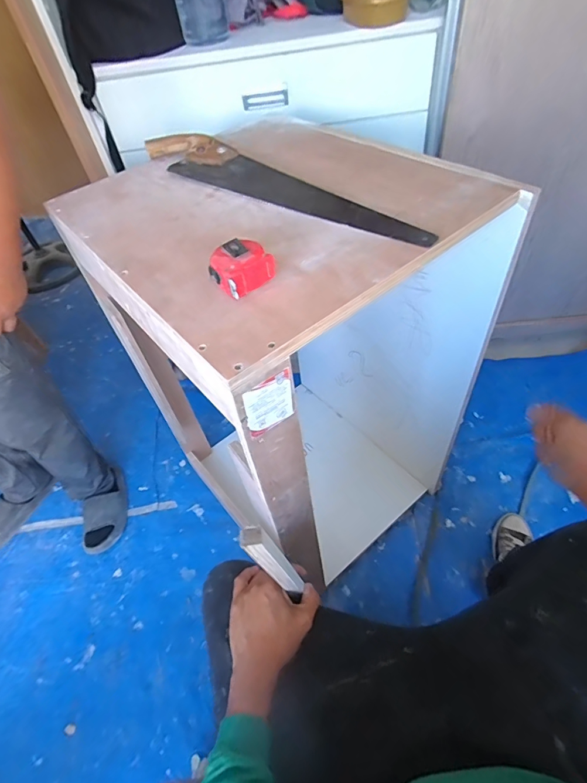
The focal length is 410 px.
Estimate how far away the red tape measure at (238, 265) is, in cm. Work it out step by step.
Edge pixels: (220, 289), (272, 255)
Physical size ≈ 7.0 cm
Size in the image = √((272 - 220)² + (289 - 255)²) = 62 px
Depth = focal length · physical size / size in the image = 410 · 7.0 / 62 = 46.3 cm
